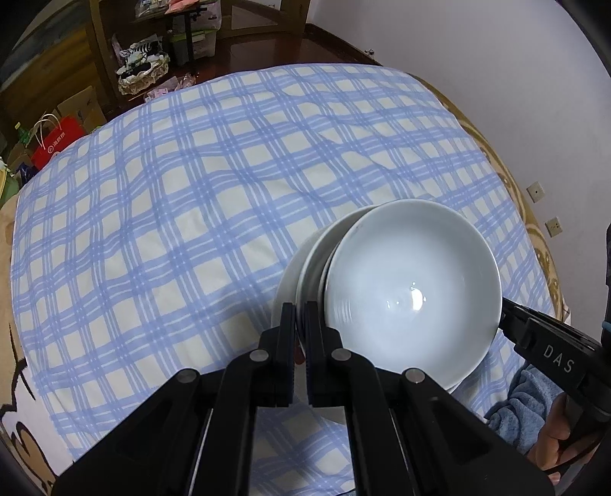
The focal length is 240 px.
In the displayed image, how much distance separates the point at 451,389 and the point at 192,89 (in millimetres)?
472

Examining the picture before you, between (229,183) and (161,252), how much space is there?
0.10 metres

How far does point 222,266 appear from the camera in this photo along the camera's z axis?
8.14 inches

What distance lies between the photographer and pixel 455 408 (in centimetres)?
4.7

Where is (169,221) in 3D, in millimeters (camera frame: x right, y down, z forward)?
(-136, -27, 212)

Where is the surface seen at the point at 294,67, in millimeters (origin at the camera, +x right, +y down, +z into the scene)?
(-15, -325, 331)

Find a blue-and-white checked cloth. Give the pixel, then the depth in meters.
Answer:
[214, 198], 0.228 meters

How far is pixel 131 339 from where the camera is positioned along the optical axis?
17.0cm

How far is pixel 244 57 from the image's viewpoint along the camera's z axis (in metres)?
1.11

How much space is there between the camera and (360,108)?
12.58 inches

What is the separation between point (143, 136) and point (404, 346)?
1.229 feet

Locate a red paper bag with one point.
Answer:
[56, 139]

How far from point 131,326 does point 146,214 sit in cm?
11.9

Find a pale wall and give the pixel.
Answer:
(477,76)

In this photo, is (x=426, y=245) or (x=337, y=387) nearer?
(x=337, y=387)

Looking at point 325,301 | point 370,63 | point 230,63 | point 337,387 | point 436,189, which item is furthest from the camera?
point 370,63

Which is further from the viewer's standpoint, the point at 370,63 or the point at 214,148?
the point at 370,63

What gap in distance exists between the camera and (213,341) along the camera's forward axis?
0.18 meters

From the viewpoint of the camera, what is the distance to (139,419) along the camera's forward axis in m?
0.04

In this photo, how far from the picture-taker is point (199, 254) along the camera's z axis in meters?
0.21
